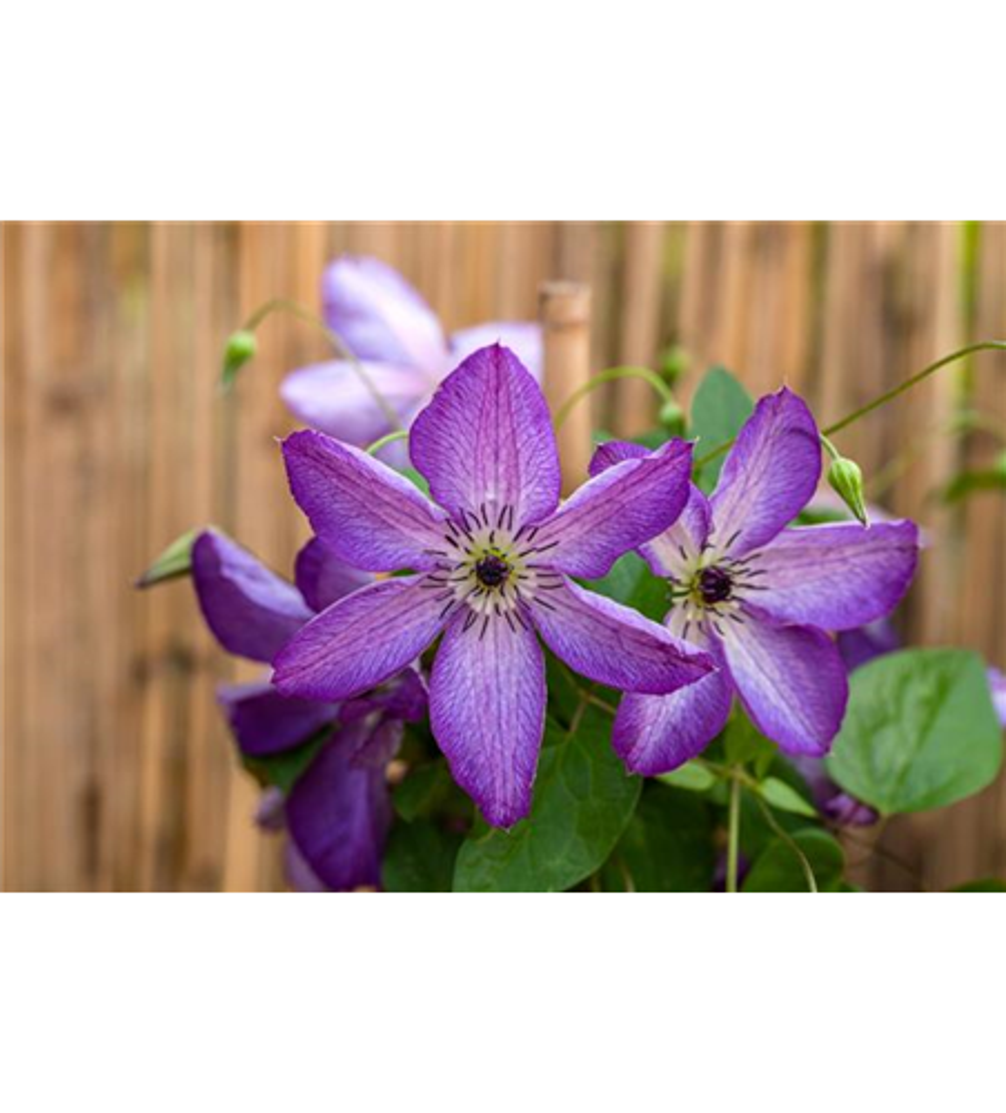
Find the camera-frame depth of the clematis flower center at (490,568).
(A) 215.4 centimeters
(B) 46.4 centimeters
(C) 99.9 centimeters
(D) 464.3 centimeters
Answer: B
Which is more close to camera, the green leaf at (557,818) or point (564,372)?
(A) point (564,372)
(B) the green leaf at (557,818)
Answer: B
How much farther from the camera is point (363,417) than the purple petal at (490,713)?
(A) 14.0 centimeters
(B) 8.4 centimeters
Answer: A
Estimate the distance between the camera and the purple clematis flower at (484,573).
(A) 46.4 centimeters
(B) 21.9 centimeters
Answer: A
